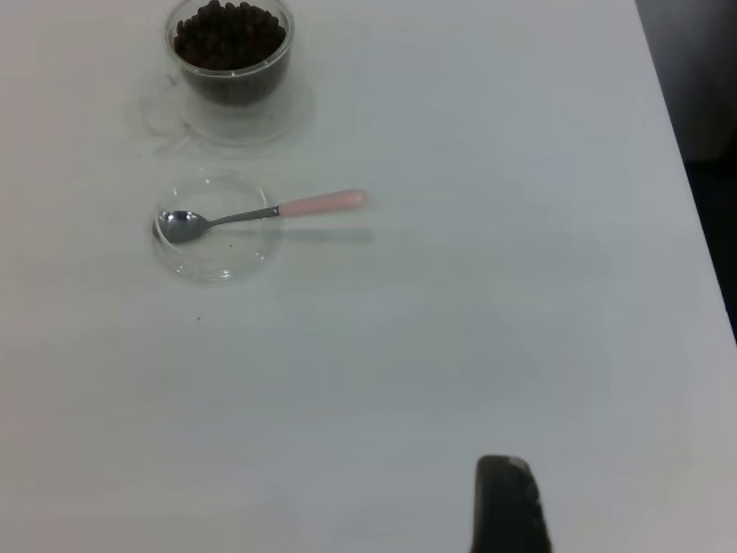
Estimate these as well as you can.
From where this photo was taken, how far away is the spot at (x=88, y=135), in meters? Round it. approx. 0.58 metres
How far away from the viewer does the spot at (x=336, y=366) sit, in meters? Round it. approx. 0.49 metres
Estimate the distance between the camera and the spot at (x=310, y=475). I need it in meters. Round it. approx. 0.46 metres
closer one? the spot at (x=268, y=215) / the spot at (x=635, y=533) the spot at (x=635, y=533)
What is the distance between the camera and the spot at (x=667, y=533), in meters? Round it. approx. 0.44 metres
